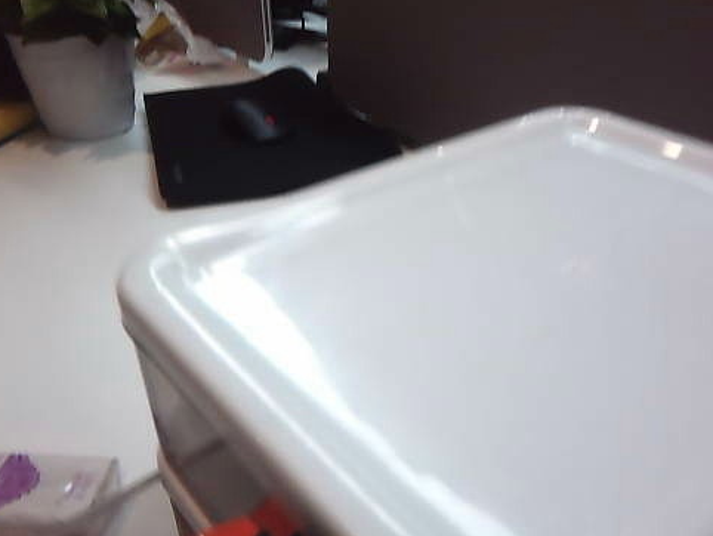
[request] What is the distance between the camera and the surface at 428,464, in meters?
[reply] ~0.097 m
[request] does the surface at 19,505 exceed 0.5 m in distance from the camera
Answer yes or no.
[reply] no
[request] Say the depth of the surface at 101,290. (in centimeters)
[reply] ~59.7 cm
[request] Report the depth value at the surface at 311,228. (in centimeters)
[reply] ~16.1 cm
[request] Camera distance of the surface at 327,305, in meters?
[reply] ~0.134 m
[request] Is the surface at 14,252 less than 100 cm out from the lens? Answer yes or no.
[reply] yes
